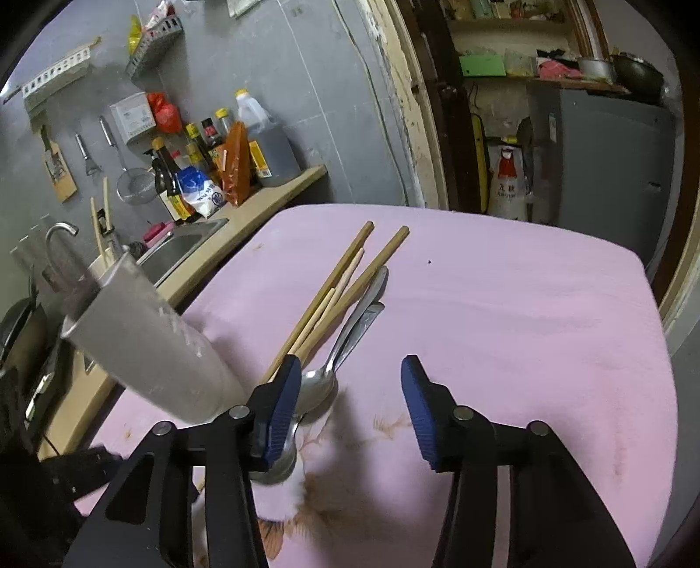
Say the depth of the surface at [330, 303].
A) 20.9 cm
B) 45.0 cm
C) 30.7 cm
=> A
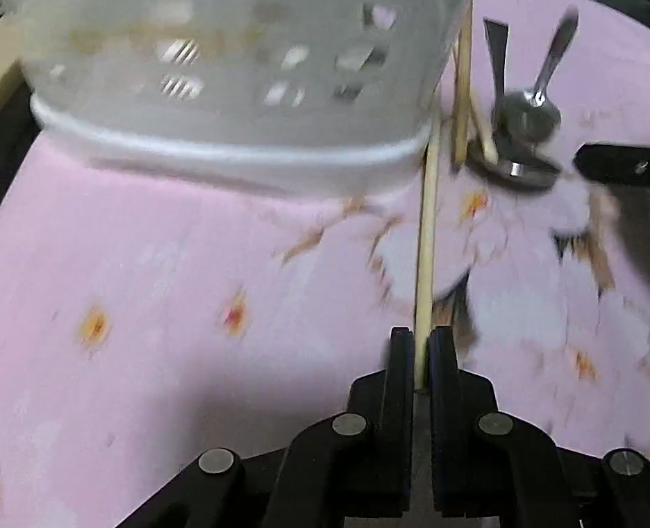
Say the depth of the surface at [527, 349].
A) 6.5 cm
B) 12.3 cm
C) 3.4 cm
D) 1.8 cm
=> B
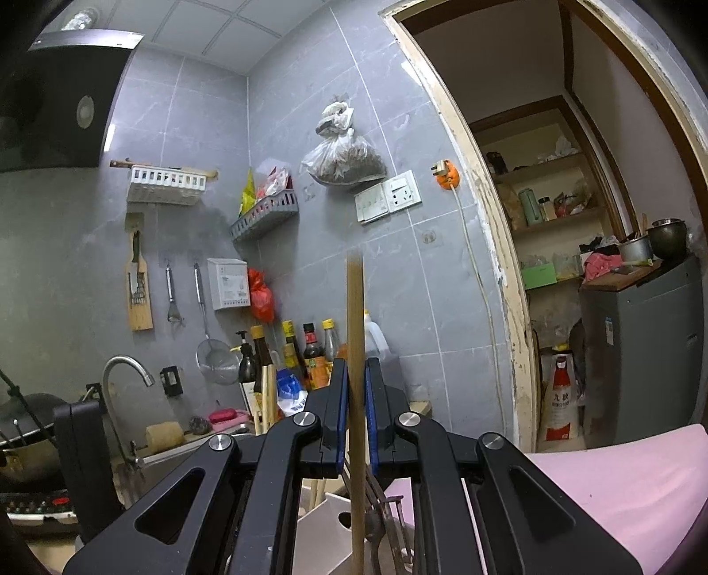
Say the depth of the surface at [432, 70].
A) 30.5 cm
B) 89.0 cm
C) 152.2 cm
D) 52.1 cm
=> D
